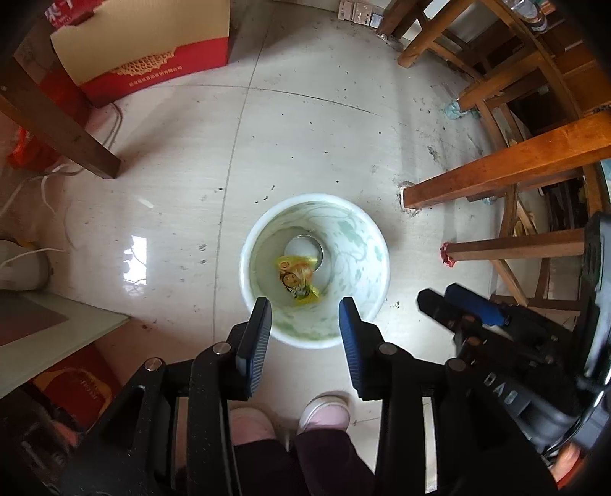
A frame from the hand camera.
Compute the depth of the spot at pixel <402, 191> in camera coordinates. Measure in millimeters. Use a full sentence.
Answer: The image puts the spot at pixel <402, 191> at a depth of 501 mm.
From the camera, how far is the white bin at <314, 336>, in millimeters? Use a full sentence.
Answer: Looking through the camera, the white bin at <314, 336> is about 268 mm away.
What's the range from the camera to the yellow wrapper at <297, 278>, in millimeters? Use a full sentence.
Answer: Along the camera's viewing axis, the yellow wrapper at <297, 278> is 413 mm out.
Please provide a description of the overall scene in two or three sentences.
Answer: The photo looks down at a pale tiled floor, where a round, whitish container with a green pattern inside holds a yellow wrapper and a round metallic-looking item. Wooden furniture legs stand on the right, a red and tan cardboard box lies at the upper left, and black gripper jaws extend in from the bottom. A person's feet in light-coloured footwear are visible at the lower edge.
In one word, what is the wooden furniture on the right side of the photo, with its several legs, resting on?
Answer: Floor
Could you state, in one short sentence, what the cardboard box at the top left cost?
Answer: The cost of the box cannot be determined from the photo.
